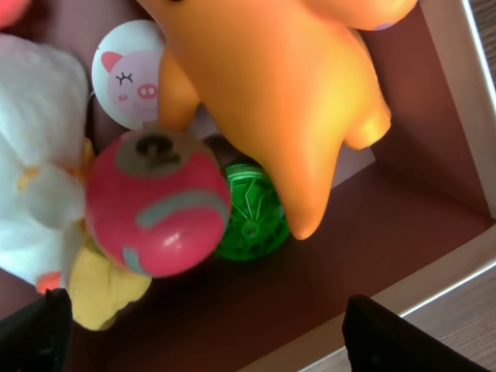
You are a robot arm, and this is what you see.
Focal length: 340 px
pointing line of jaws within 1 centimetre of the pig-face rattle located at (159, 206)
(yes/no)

No

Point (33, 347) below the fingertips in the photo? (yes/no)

Yes.

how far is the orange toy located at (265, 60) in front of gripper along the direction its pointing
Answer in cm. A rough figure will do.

Approx. 4 centimetres.

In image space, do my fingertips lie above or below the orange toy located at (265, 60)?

In the picture, the fingertips are below the orange toy located at (265, 60).

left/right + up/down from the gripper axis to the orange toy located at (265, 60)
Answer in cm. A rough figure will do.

The gripper should go 2 centimetres right and 6 centimetres up.

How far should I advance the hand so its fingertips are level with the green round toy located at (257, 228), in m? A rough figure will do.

Close to 0.07 metres.

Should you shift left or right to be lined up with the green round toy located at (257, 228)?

Right for the green round toy located at (257, 228).

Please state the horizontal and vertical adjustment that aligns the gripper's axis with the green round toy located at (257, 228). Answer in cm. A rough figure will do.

Go 2 centimetres right and 2 centimetres down.

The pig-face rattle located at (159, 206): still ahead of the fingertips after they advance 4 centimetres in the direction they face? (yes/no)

No

